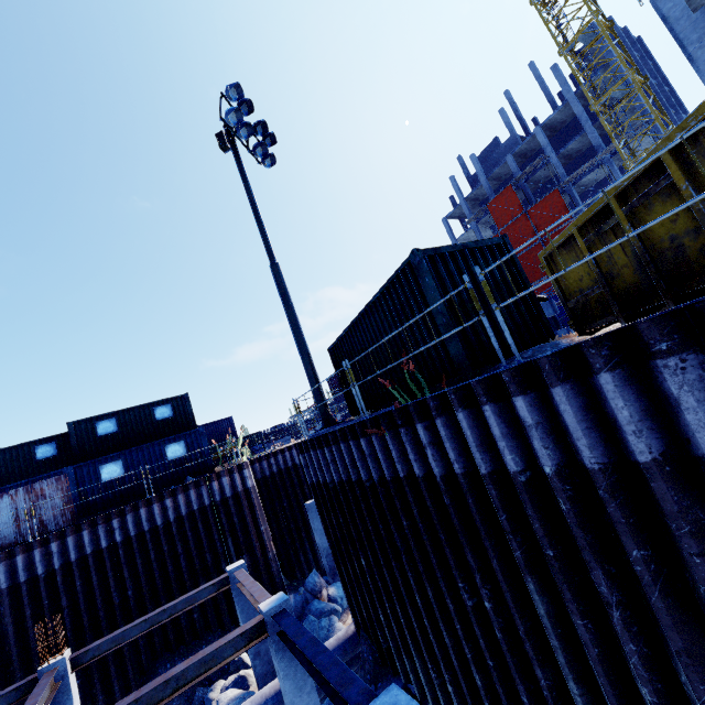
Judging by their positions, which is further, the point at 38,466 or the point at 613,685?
the point at 38,466

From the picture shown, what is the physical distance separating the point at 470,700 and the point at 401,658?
243cm

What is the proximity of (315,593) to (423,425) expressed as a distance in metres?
14.0

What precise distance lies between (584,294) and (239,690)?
15063mm

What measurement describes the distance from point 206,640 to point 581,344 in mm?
18386

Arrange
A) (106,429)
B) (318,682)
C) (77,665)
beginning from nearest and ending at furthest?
(318,682)
(77,665)
(106,429)

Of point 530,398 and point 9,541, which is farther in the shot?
point 9,541

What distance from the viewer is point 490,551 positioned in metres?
5.13

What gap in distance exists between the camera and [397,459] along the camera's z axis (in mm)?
6629

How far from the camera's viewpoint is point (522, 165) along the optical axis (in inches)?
1821

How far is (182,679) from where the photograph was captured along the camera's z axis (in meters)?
7.07

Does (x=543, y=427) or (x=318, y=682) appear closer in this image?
(x=543, y=427)

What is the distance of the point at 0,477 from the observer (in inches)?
744

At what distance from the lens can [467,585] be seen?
19.0ft

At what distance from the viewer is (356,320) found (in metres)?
9.48

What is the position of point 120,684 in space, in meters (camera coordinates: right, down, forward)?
(-8.71, 12.48, 13.24)

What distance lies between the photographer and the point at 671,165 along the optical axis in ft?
12.2

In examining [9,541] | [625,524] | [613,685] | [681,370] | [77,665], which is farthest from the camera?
[9,541]

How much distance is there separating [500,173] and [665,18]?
35.4m

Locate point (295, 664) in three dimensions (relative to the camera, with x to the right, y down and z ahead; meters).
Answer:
(-1.25, 6.89, 7.78)

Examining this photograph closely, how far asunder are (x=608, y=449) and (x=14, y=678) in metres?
19.5

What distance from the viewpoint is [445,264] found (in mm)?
6801

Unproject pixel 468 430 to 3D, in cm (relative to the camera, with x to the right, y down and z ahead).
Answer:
(165, 110, 501)
